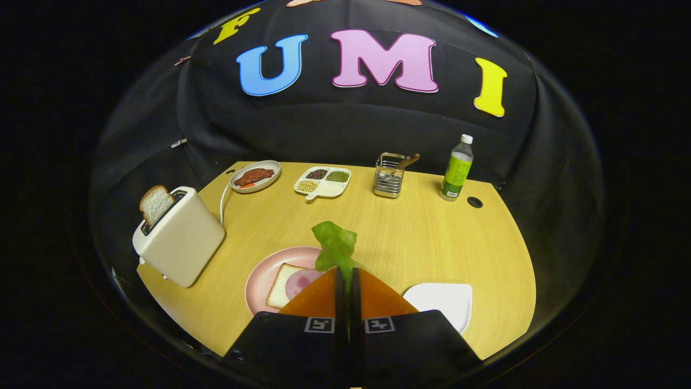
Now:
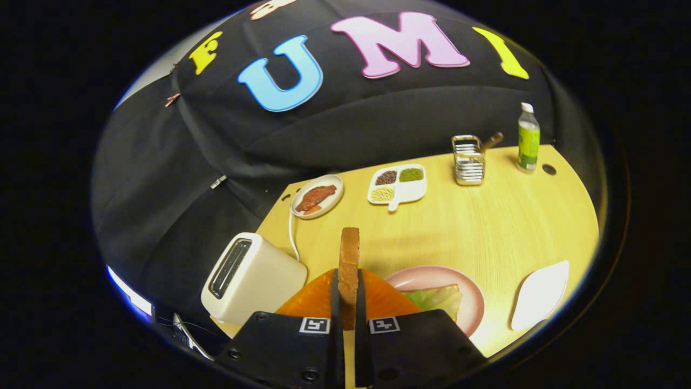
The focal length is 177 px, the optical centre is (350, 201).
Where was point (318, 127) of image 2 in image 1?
[278, 118]
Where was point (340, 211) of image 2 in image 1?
[269, 192]
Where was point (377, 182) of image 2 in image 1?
[307, 176]
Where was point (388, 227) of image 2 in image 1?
[300, 214]
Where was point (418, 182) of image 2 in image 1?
[340, 183]
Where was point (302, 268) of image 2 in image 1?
[221, 230]
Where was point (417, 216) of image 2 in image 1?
[325, 209]
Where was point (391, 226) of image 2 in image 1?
[303, 213]
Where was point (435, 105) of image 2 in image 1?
[383, 122]
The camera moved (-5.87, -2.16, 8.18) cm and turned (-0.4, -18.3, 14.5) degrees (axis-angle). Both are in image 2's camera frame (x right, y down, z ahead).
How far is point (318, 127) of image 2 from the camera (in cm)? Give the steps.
Match in image 1: (278, 118)
Lens distortion: too large to triangulate
Estimated depth: about 56.8 cm
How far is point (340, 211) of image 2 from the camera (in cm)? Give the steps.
Match in image 1: (269, 192)
Lens distortion: too large to triangulate
Estimated depth: about 48.3 cm
